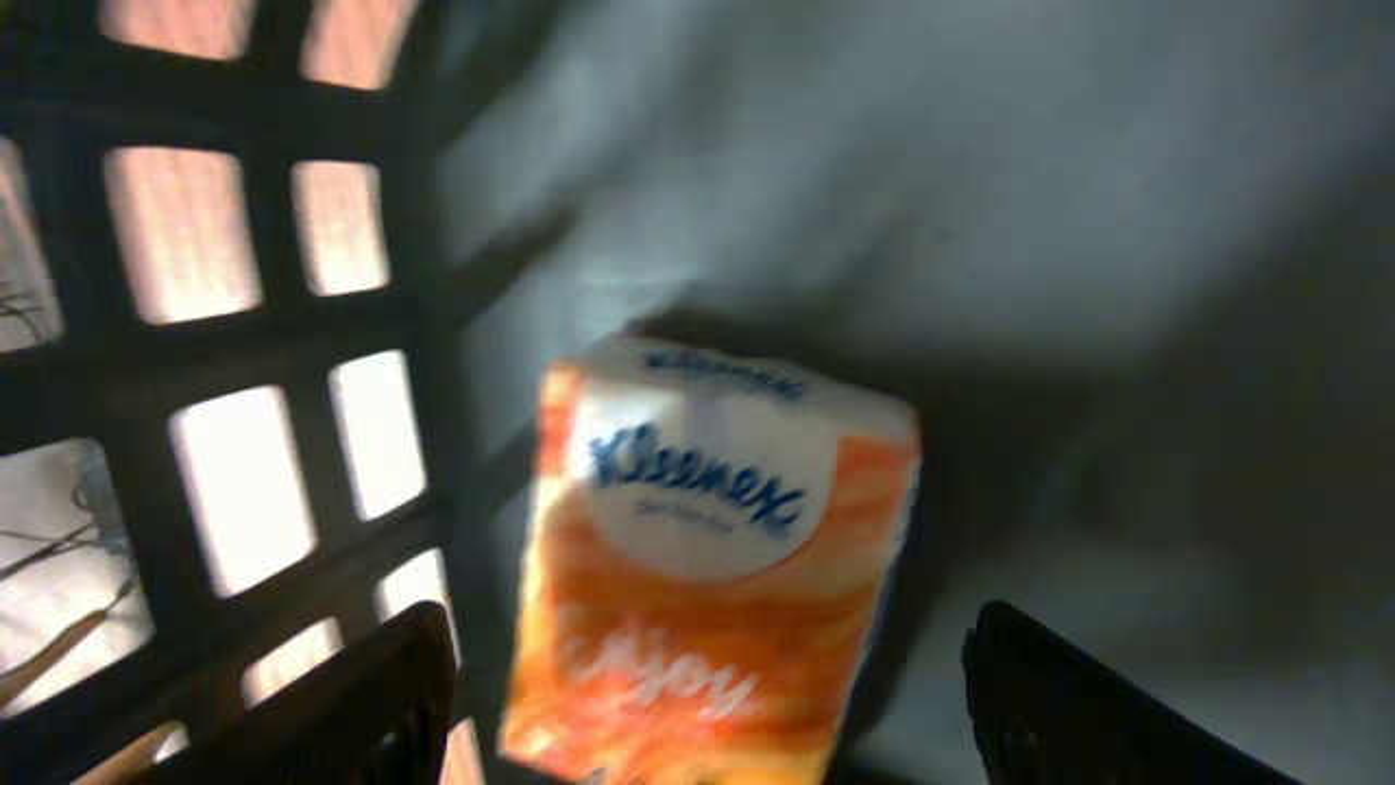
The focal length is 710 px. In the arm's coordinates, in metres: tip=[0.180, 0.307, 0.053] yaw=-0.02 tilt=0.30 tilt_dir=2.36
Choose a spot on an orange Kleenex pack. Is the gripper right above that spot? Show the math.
Orange Kleenex pack: pixel (729, 467)
Where the gripper would land: (710, 610)
Gap right in the image ≈ 0.003 m
Gap up in the image ≈ 0.022 m
Image right, in the arm's axes = (cos(yaw), sin(yaw)) = (cos(-0.02), sin(-0.02)) = (1.000, -0.020)
Image up, in the arm's axes = (-sin(yaw), cos(yaw)) = (0.020, 1.000)
Move = gap right · image right + gap up · image up = 0.003 · (1.000, -0.020) + 0.022 · (0.020, 1.000) = (0.003, 0.022) m
Target = tip + move = (0.180, 0.307) + (0.003, 0.022) = (0.183, 0.329) m
Length of the move = √(0.003² + 0.022²) = 0.022 m
Lined up (within 0.02 m)? 0.022 ≥ 0.02, so no
